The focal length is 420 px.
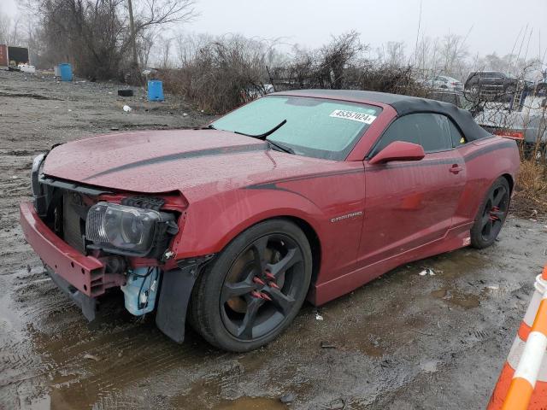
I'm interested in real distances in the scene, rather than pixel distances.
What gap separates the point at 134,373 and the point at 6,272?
1611mm

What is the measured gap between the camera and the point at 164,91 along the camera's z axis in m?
21.4

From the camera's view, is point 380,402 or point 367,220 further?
point 367,220

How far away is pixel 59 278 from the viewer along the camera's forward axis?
2406 millimetres

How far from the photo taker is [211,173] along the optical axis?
89.6 inches

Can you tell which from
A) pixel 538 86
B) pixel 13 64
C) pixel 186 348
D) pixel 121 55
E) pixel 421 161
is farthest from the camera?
pixel 13 64

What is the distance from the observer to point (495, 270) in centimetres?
404

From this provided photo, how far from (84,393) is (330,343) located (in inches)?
55.2

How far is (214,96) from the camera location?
14.8 meters

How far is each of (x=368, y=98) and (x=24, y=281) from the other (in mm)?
2927

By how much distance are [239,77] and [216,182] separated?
12.7 metres

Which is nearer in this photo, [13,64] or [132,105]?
[132,105]

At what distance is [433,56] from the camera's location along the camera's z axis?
409 inches

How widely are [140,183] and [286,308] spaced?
3.77 feet

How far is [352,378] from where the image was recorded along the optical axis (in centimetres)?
236

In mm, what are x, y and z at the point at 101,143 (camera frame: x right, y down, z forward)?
(-1179, -418, 2908)

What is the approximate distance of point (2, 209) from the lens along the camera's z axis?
172 inches

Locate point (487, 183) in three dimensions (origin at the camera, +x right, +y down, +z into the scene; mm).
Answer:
(2017, -205, 4004)

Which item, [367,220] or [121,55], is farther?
[121,55]

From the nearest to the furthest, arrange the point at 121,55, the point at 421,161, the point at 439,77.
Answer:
1. the point at 421,161
2. the point at 439,77
3. the point at 121,55

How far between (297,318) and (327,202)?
0.87 meters

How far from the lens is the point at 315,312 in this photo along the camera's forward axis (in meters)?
2.98

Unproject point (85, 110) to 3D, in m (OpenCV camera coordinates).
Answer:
(-6.02, -3.03, 13.64)
